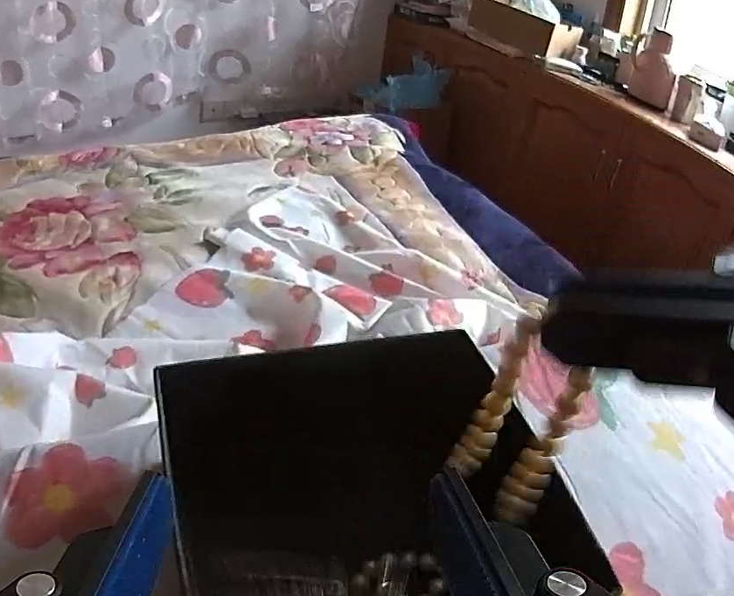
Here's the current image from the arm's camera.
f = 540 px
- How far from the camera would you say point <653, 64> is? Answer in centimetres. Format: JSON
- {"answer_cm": 133.0}
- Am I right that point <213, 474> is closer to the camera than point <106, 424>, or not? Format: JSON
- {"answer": true}
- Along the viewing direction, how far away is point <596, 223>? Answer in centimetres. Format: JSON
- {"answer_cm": 141.3}
